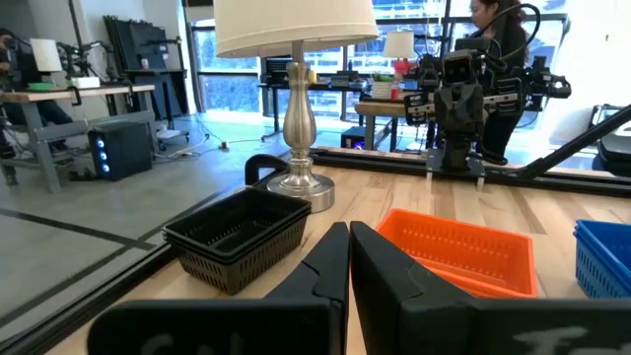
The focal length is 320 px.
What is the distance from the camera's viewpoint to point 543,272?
397mm

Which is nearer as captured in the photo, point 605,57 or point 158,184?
point 158,184

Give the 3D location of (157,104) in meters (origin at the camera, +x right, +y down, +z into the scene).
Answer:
(-2.282, -1.092, 4.493)

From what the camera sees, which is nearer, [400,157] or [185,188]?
[400,157]

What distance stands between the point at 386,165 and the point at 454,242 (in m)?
0.409

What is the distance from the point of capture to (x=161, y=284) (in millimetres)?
376

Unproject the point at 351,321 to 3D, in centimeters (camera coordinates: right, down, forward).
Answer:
(3.3, 14.2, 32.0)

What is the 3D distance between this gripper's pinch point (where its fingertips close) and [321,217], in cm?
43.5

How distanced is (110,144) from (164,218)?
3.926ft

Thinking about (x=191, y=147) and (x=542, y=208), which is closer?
(x=542, y=208)

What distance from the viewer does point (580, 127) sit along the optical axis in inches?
146.60

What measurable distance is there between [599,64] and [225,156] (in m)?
4.403

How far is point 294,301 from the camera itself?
0.036m

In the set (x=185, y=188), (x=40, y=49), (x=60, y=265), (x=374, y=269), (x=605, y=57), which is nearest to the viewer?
(x=374, y=269)

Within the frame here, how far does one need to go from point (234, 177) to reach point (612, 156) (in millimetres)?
2920

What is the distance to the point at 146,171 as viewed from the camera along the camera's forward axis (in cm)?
337.5

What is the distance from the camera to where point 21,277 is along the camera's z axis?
1.696m

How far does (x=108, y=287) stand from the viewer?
13.80 inches

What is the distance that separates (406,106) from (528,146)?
12.058 ft

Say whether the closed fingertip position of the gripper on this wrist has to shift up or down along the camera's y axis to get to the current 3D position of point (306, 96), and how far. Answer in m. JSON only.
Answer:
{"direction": "up", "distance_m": 0.159}

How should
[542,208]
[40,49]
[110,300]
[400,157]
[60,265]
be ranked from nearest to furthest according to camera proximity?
[110,300], [542,208], [400,157], [60,265], [40,49]

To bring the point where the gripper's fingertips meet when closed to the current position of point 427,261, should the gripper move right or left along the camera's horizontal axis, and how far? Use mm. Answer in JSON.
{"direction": "right", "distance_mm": 121}

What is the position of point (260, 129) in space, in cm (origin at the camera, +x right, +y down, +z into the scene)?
(-88.7, -79.1, 491.2)

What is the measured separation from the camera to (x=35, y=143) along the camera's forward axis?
2693mm

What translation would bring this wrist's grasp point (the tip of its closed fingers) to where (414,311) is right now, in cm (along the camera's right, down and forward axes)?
(0.6, 0.3, -5.7)

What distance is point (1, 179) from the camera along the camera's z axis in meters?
3.022

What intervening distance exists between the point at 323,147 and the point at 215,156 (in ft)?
10.523
